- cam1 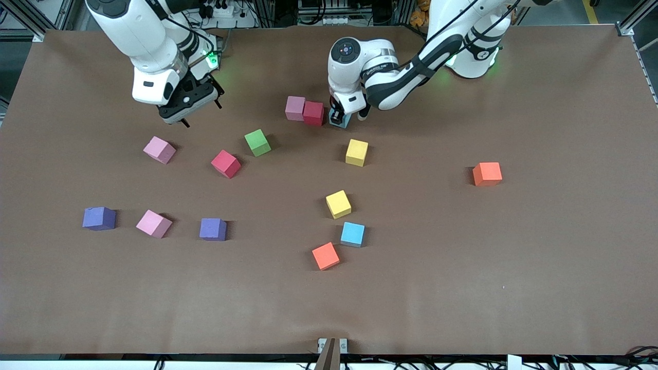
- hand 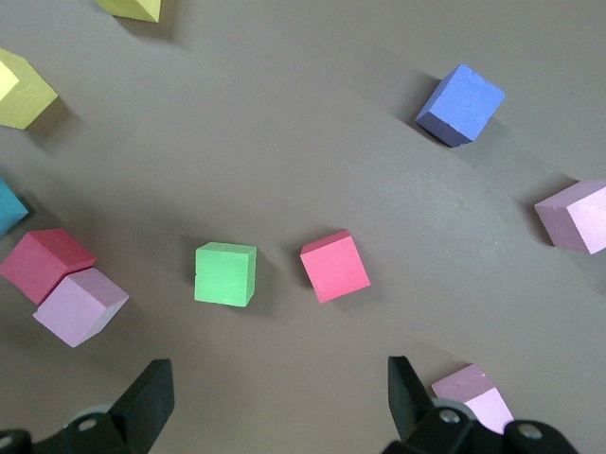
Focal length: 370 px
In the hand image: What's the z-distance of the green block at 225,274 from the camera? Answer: Approx. 40.3 centimeters
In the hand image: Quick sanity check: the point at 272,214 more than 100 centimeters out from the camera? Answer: Nope
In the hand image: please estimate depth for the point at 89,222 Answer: Approx. 46.6 centimeters
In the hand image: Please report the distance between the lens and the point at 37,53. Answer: Approx. 44.8 centimeters
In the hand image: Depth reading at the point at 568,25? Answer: Approx. 42.3 centimeters
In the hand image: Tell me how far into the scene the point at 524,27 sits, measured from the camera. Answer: Approx. 42.5 centimeters
